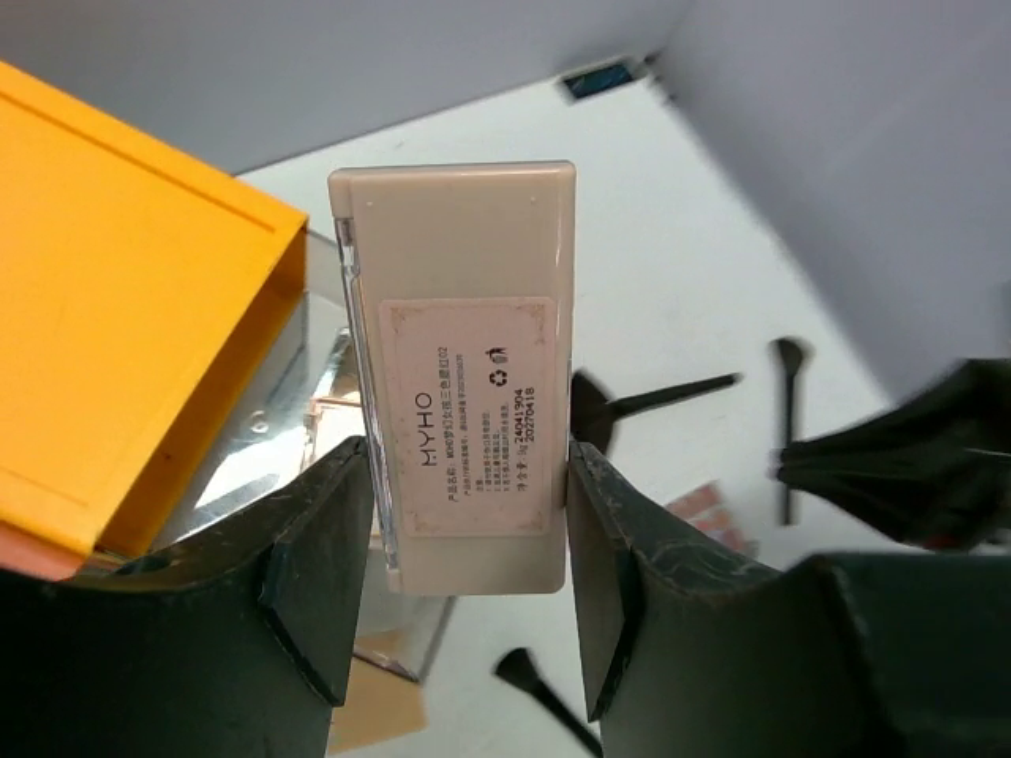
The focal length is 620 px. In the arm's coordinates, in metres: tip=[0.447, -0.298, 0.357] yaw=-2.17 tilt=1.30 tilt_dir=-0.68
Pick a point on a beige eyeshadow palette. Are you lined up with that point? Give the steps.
Beige eyeshadow palette: at (458, 285)
Where the gripper would land, going straight down: (471, 454)
Offset right in the image ≈ -0.013 m
Offset up in the image ≈ 0.020 m
Image right, in the arm's axes = (cos(yaw), sin(yaw)) = (cos(-2.17), sin(-2.17)) = (-0.564, -0.826)
Image up, in the arm's axes = (-sin(yaw), cos(yaw)) = (0.826, -0.564)
Move = offset right · image right + offset up · image up = -0.013 · (-0.564, -0.826) + 0.020 · (0.826, -0.564) = (0.024, -0.001) m
Target = tip + move = (0.447, -0.298) + (0.024, -0.001) = (0.471, -0.299) m
Distance to move = √(0.024² + (-0.001)²) = 0.024 m
Lined up (within 0.02 m)? 0.024 ≥ 0.02, so no
